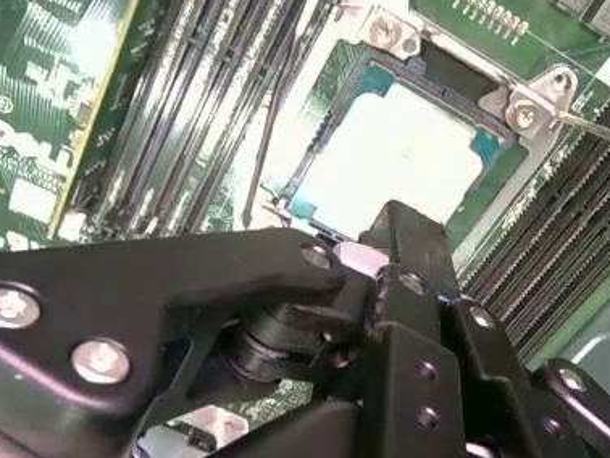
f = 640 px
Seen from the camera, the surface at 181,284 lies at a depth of 8.9 cm.
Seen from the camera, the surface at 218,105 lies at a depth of 19.4 cm.
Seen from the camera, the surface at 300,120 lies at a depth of 19.4 cm.
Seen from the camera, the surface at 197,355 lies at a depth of 10.0 cm.
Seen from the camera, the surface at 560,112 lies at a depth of 18.0 cm.
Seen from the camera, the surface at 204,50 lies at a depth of 18.7 cm.
